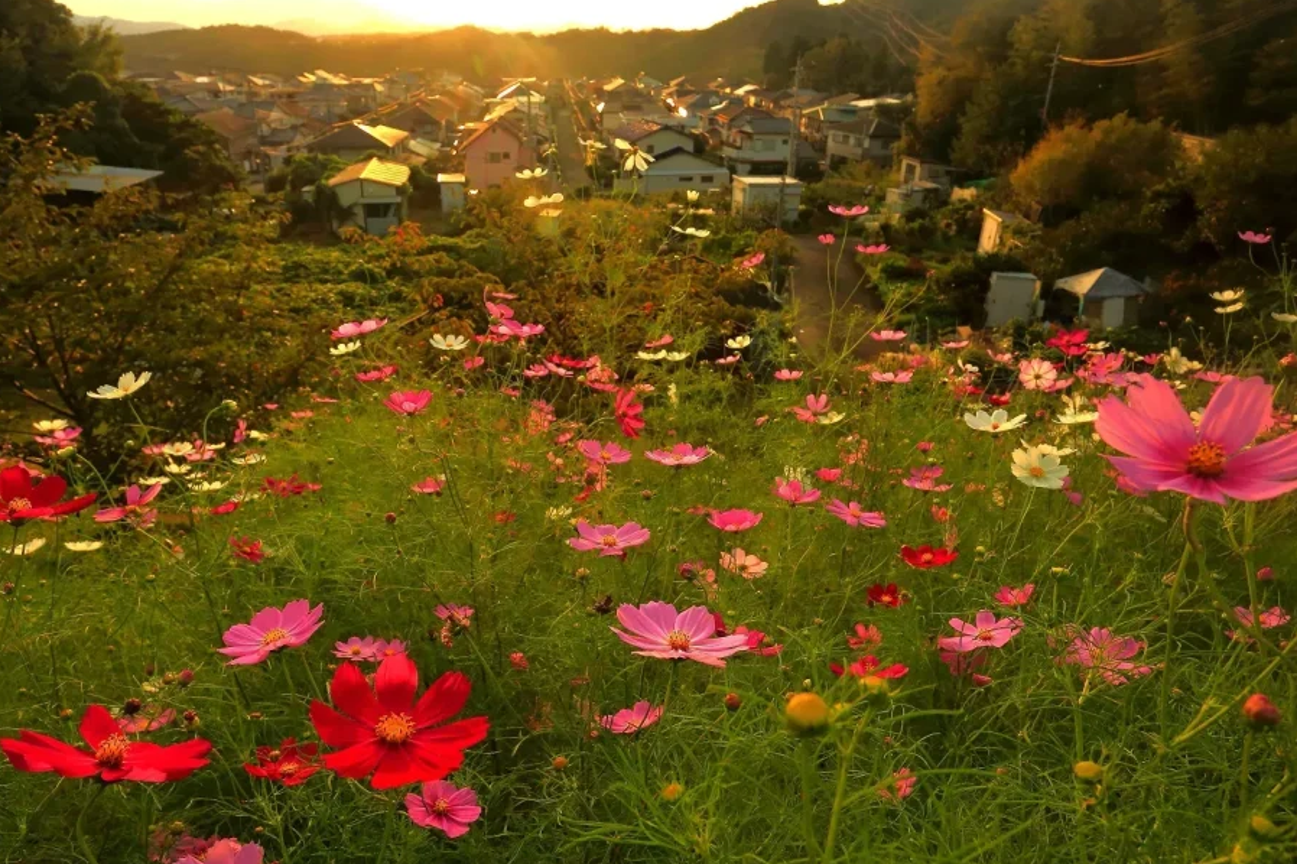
- the magenta cosmos flower at (676,633) depth estimate: 47.2 centimeters
- camera depth of the red cosmos flower at (106,753): 44.5 centimeters
- the magenta cosmos flower at (676,633) length estimate: 6.2 centimeters
